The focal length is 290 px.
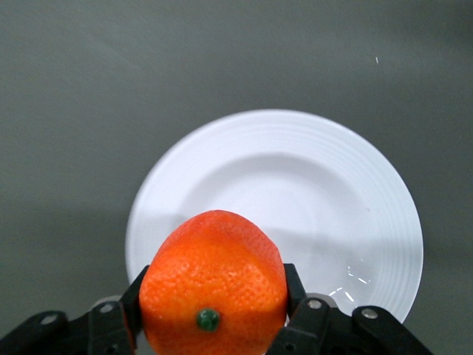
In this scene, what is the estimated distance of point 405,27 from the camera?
0.218m

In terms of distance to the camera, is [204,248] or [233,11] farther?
[233,11]

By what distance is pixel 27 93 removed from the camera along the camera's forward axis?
24.4cm

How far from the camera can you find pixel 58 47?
237 mm

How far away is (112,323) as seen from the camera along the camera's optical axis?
0.333 ft

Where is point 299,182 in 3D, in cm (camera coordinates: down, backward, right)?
(0.2, -22.9, 4.9)

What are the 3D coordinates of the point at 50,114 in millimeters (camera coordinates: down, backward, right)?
(-57, -245, -162)

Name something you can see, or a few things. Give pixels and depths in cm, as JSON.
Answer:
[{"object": "plate", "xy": [310, 185], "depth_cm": 22.7}, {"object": "orange", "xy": [215, 281], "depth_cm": 11.6}]

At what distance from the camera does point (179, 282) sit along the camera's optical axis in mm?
116

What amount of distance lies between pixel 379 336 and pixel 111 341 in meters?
0.084

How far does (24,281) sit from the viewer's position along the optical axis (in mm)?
268

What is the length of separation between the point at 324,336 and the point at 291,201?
0.146m

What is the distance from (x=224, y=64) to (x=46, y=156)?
6.88 inches

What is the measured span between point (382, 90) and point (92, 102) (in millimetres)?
239

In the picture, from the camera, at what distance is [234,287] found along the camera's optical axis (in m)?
0.116

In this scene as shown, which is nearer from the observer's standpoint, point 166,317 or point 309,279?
point 166,317

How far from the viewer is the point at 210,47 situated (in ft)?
0.751

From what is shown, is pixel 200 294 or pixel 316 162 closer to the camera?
pixel 200 294
